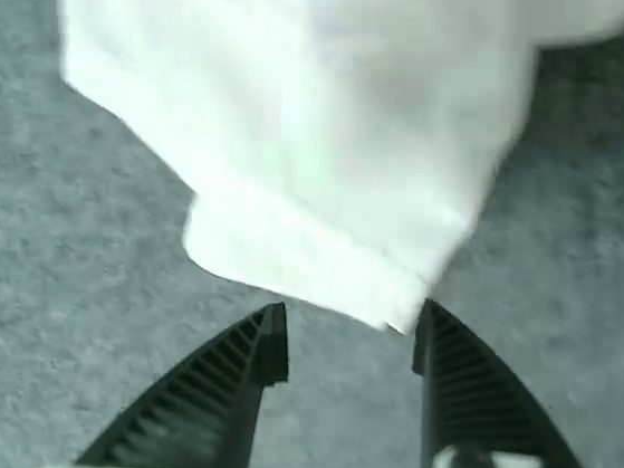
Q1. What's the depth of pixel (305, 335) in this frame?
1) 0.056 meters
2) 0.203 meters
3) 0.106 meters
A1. 2)

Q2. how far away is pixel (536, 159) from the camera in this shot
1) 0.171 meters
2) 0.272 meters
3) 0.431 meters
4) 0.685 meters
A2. 1)

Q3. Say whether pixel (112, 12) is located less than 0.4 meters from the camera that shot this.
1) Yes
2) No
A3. 1)

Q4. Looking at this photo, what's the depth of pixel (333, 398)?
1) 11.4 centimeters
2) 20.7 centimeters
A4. 2)

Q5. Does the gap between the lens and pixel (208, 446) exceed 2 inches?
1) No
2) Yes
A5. 2)

